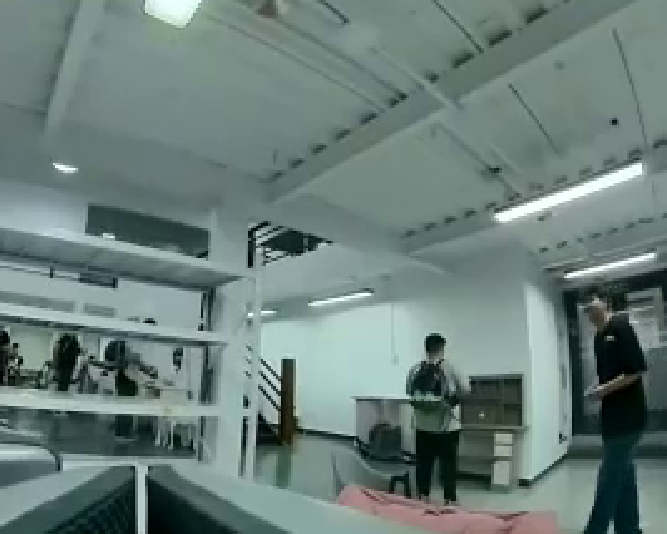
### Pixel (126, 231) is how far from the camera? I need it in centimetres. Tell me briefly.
Pixel (126, 231) lies at roughly 669.9 centimetres from the camera.

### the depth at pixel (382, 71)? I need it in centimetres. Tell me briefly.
Measured from the camera, pixel (382, 71) is 232.1 centimetres away.

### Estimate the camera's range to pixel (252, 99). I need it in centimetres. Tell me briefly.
The range from the camera to pixel (252, 99) is 238.0 centimetres.

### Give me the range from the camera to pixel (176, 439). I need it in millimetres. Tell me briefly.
The estimated depth of pixel (176, 439) from the camera is 4214 millimetres.

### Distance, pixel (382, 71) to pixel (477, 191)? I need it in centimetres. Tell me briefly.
The vector from pixel (382, 71) to pixel (477, 191) has a length of 194.6 centimetres.

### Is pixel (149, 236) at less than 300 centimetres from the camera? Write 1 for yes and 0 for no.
0

